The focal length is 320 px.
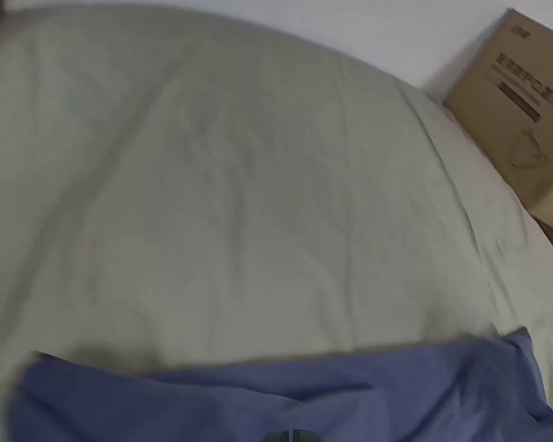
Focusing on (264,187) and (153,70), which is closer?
(264,187)

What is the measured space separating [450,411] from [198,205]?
25.0 centimetres

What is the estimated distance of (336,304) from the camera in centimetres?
23.5

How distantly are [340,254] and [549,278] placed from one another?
541 mm

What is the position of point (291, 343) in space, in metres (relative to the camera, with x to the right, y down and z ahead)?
(0.009, 0.079, 0.198)

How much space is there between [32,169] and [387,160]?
43.3 centimetres

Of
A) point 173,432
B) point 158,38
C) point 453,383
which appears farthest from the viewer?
point 158,38

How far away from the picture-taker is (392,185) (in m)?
0.405

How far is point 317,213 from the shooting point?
303 millimetres

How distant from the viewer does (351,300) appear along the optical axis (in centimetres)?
24.4

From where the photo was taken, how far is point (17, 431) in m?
0.102

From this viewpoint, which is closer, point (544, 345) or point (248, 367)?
point (248, 367)

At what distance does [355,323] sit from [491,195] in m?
0.569

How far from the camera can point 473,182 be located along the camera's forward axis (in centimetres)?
58.8

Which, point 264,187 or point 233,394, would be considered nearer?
point 233,394

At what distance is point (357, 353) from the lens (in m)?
0.210

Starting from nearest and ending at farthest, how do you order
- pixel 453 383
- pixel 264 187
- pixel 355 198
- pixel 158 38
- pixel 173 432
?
pixel 173 432 → pixel 453 383 → pixel 264 187 → pixel 355 198 → pixel 158 38

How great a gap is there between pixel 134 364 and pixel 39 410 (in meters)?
0.060

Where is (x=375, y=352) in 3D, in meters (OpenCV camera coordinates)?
(0.074, 0.095, 0.215)

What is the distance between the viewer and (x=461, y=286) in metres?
0.319

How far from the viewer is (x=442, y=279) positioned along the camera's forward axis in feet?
1.024

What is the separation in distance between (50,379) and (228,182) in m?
0.210

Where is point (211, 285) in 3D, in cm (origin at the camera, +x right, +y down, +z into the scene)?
(-4.4, 4.2, 20.8)
